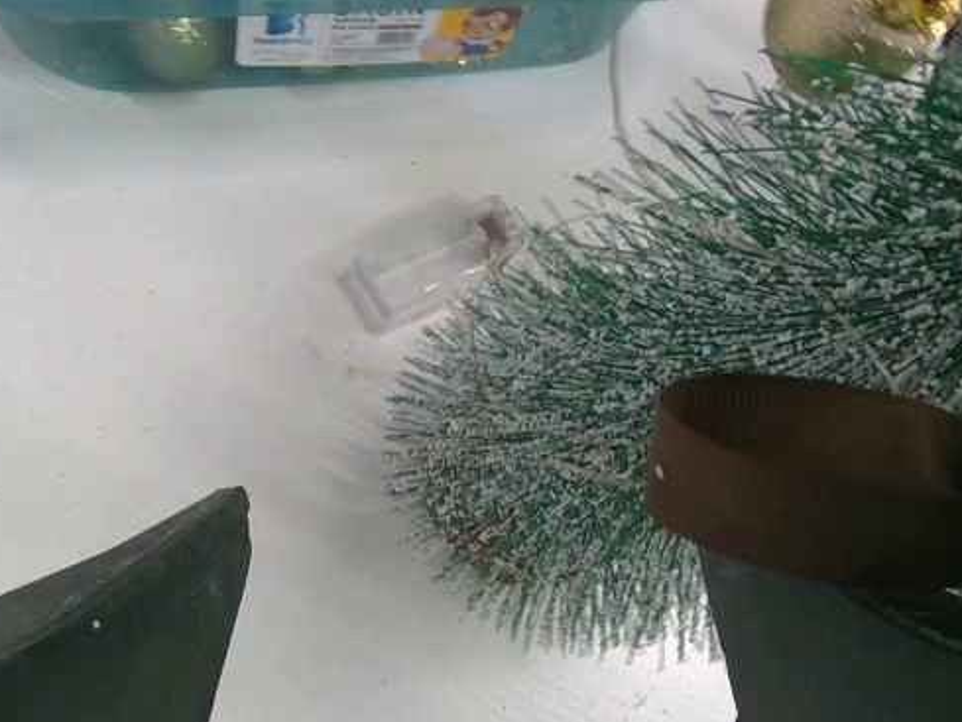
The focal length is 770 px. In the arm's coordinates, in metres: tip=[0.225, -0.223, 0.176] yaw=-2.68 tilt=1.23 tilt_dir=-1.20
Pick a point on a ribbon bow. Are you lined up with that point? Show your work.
Ribbon bow: pixel (839, 484)
Spot straight below the gripper: (374, 597)
Error right in the picture ~ 0.037 m
Error up in the picture ~ -0.008 m (measured in the arm's xy plane; from this camera angle, the point appears above the landing spot)
Picture right, in the arm's axes = (cos(yaw), sin(yaw)) = (cos(-2.68), sin(-2.68)) = (-0.895, -0.445)
Picture up, in the arm's axes = (-sin(yaw), cos(yaw)) = (0.445, -0.895)
Move = error right * picture right + error up * picture up = 0.037 * (-0.895, -0.445) + (-0.008) * (0.445, -0.895) = (-0.037, -0.009) m
Goal = tip + move = (0.225, -0.223) + (-0.037, -0.009) = (0.188, -0.232) m
Distance to move = sqrt((-0.037)**2 + (-0.009)**2) = 0.038 m
Lined up (within 0.02 m)? 0.038 >= 0.02, so no
